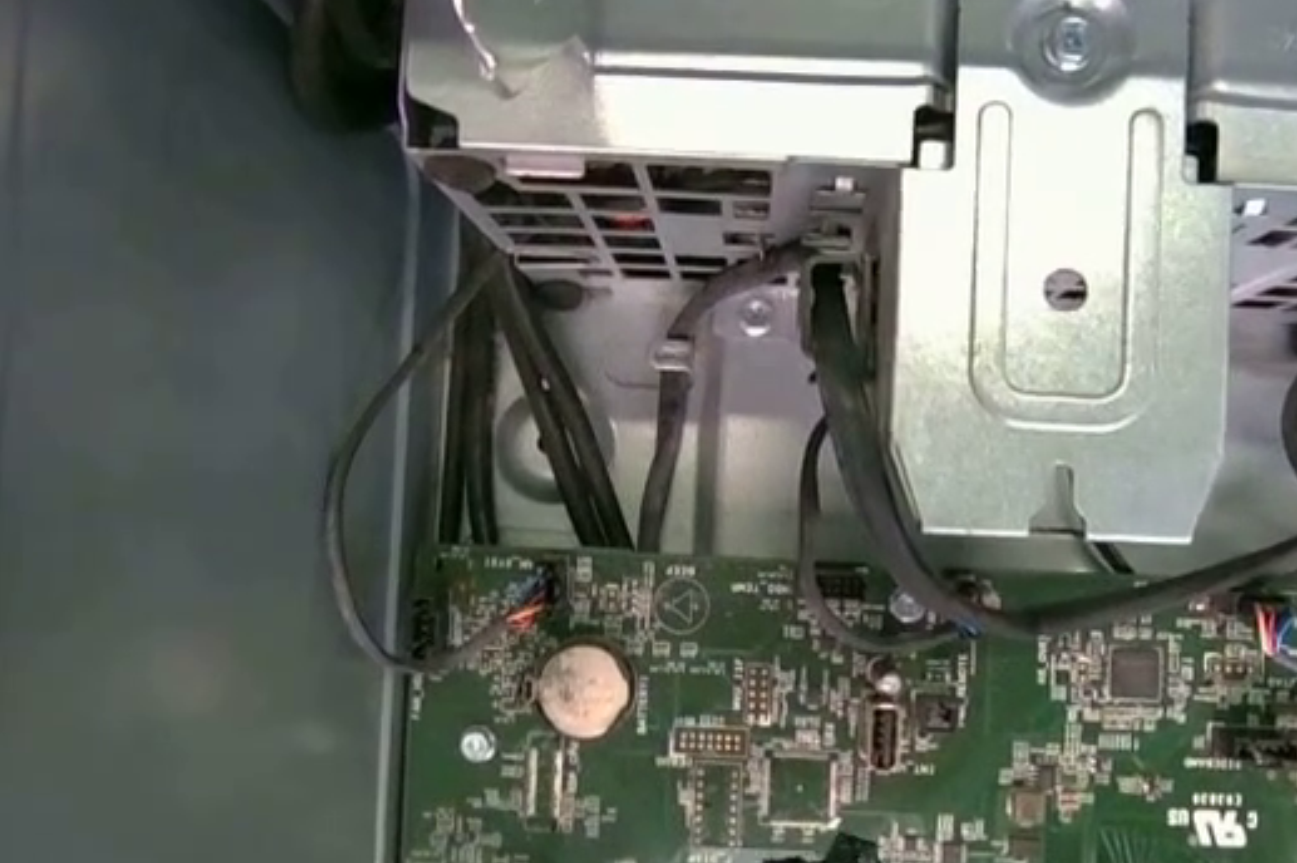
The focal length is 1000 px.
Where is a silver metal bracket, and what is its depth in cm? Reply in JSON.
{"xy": [1059, 259], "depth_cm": 14.2}
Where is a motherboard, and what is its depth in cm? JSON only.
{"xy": [1132, 791], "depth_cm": 22.3}
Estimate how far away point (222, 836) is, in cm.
14.8
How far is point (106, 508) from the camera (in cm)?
11.9
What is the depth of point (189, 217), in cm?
13.4
